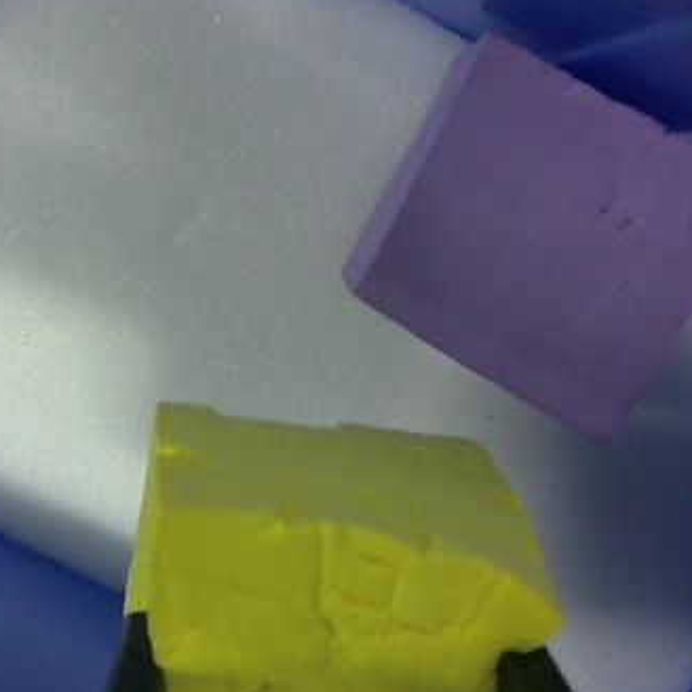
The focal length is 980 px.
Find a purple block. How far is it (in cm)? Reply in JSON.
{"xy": [558, 241], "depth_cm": 18.4}
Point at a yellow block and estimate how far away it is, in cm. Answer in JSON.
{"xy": [336, 610], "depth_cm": 13.1}
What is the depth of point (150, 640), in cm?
13.5
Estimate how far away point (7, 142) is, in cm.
24.6
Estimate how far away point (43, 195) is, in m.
0.248
